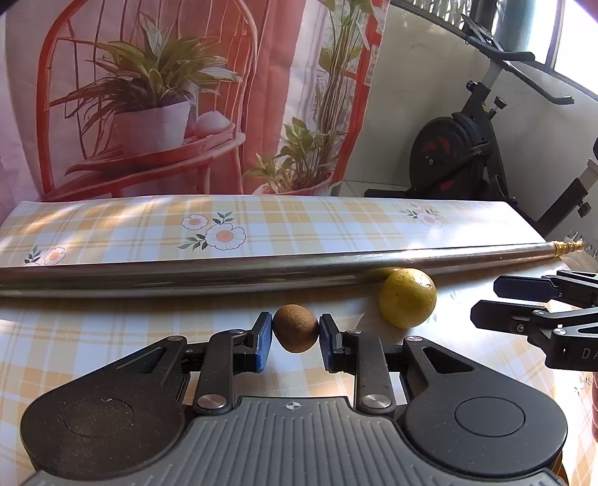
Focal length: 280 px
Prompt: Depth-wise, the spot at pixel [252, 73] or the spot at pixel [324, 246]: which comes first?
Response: The spot at pixel [324, 246]

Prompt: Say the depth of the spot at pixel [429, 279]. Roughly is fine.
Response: Around 20 cm

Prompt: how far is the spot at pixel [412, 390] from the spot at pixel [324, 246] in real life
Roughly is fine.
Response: Around 20 cm

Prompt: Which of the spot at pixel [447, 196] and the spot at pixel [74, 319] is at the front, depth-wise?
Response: The spot at pixel [74, 319]

